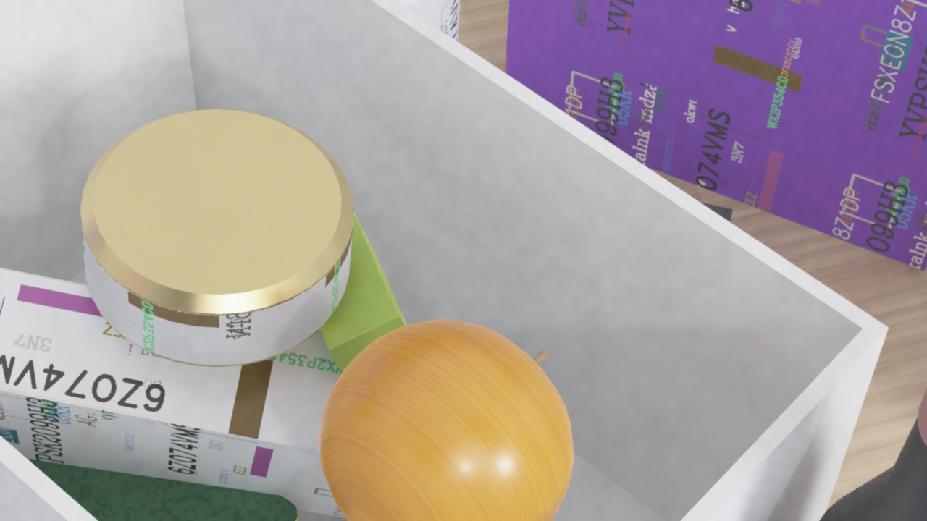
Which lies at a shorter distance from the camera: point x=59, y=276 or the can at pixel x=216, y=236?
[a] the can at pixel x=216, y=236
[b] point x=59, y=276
a
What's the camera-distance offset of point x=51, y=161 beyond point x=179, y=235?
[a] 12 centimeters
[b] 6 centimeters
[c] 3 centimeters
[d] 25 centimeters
a
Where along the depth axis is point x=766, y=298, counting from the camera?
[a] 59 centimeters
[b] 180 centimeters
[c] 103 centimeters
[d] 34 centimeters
a
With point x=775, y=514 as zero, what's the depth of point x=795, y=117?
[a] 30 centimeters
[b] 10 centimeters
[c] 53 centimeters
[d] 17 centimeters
d
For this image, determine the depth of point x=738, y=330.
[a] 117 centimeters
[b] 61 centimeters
b
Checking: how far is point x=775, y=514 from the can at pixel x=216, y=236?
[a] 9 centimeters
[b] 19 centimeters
b
